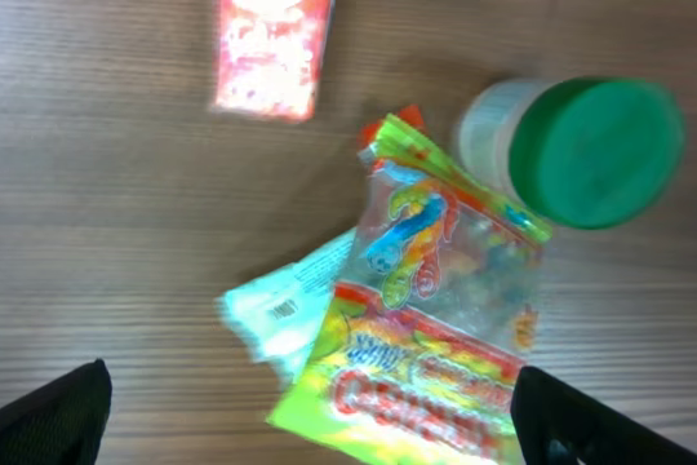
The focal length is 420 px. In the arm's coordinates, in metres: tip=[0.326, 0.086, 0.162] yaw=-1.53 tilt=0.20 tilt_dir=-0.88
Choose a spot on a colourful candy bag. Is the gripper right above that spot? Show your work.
Colourful candy bag: at (272, 30)
Where the gripper would land: (267, 205)
Offset right in the picture: about 0.004 m
Offset up in the picture: about 0.093 m
Picture right, in the arm's axes = (cos(yaw), sin(yaw)) = (cos(-1.53), sin(-1.53)) = (0.041, -0.999)
Picture up, in the arm's axes = (-sin(yaw), cos(yaw)) = (0.999, 0.041)
Move = offset right * picture right + offset up * picture up = 0.004 * (0.041, -0.999) + 0.093 * (0.999, 0.041) = (0.093, 0.000) m
Target = tip + move = (0.326, 0.086) + (0.093, 0.000) = (0.419, 0.086) m
Length of the move = sqrt(0.093^2 + 0.000^2) = 0.093 m
Lined up (within 0.02 m)? 0.093 >= 0.02, so no
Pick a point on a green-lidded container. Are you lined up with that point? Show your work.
Green-lidded container: at (571, 142)
Where the gripper would land: (267, 205)
Offset right in the picture: about 0.125 m
Offset up in the picture: about 0.045 m
Picture right, in the arm's axes = (cos(yaw), sin(yaw)) = (cos(-1.53), sin(-1.53)) = (0.041, -0.999)
Picture up, in the arm's axes = (-sin(yaw), cos(yaw)) = (0.999, 0.041)
Move = offset right * picture right + offset up * picture up = 0.125 * (0.041, -0.999) + 0.045 * (0.999, 0.041) = (0.050, -0.123) m
Target = tip + move = (0.326, 0.086) + (0.050, -0.123) = (0.376, -0.037) m
Length of the move = sqrt(0.050^2 + (-0.123)^2) = 0.133 m
Lined up (within 0.02 m)? 0.133 >= 0.02, so no
